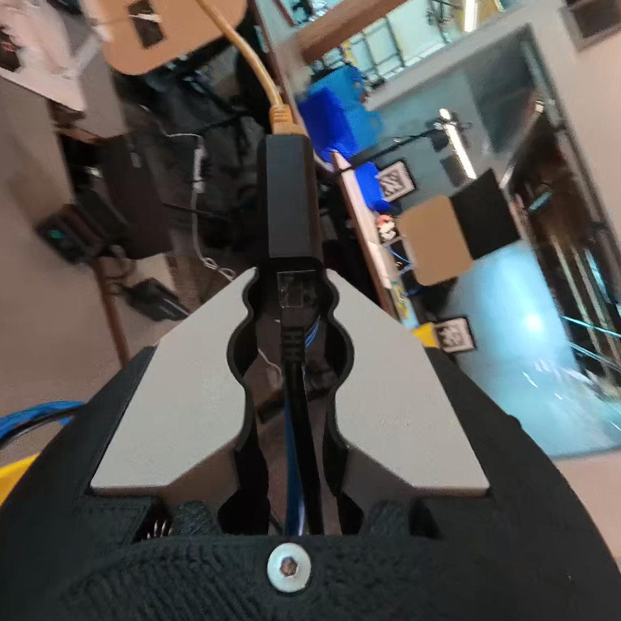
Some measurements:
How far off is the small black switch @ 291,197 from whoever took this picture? 123 mm
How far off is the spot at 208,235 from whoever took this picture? 2152 mm
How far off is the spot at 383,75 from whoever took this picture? 3866 mm
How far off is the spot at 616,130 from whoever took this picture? 3164 mm
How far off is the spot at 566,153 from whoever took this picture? 3387 mm
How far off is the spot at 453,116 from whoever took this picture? 1538 mm
